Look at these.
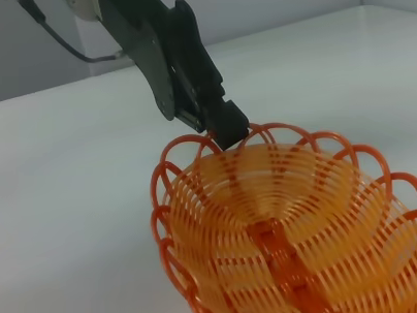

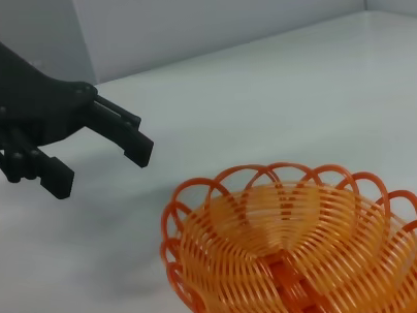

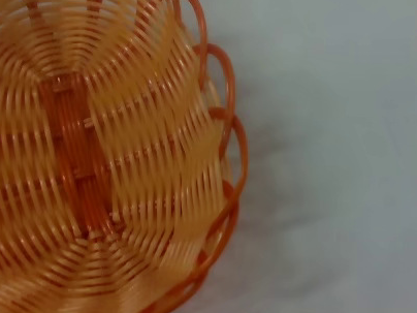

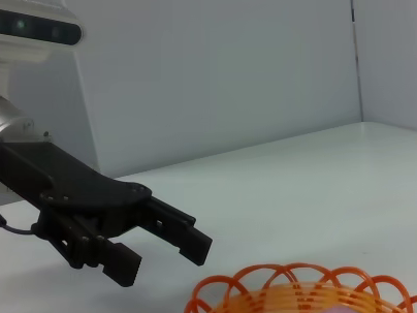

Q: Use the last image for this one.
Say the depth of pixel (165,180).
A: ~77.3 centimetres
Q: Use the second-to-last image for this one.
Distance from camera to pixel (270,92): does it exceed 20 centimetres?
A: yep
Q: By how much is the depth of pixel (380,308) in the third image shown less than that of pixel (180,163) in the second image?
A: 29.3 centimetres
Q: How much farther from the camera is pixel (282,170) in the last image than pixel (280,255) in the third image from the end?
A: 39.5 centimetres
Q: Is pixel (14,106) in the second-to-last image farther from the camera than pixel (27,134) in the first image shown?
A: nope
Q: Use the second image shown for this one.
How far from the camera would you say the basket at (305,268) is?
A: ~32.9 centimetres
